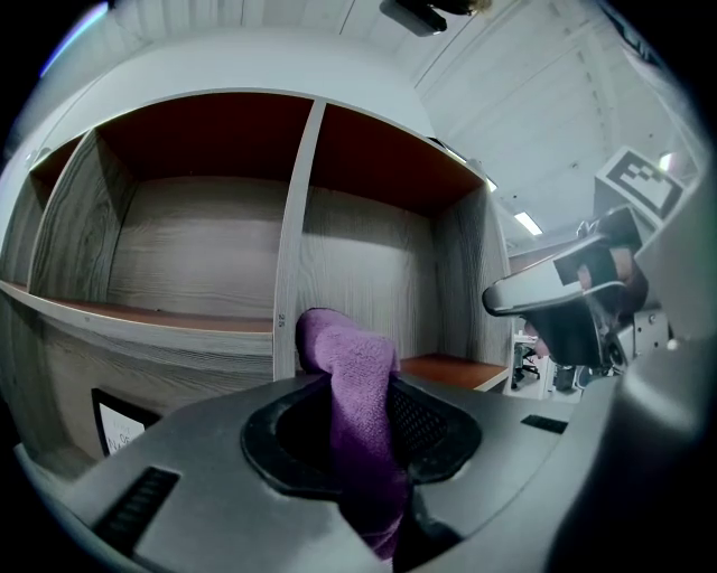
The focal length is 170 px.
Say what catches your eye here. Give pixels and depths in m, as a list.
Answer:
- grey wood-grain shelf (203, 252): 0.174 m
- purple cloth (356, 409): 0.078 m
- upright divider (294, 236): 0.088 m

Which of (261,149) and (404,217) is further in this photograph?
(404,217)

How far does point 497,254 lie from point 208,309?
1.261 ft

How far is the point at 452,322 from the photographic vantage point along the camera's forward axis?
261 millimetres

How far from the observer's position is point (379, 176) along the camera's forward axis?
21.9cm

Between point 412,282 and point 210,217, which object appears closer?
point 210,217

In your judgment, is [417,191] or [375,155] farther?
[417,191]

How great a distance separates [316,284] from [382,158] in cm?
18.8

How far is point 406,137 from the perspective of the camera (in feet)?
0.495

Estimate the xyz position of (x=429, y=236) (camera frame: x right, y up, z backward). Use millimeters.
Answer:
(144, 98, -313)

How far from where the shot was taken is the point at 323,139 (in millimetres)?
157

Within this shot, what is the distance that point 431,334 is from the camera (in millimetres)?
282

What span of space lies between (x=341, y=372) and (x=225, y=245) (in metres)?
0.217

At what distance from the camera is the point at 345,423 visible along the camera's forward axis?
7.7 cm

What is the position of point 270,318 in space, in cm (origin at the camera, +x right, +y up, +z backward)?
(-10.9, -4.1, -19.7)

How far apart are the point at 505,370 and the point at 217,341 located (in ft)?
0.908

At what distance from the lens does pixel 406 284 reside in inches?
10.83

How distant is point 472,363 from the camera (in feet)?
0.665
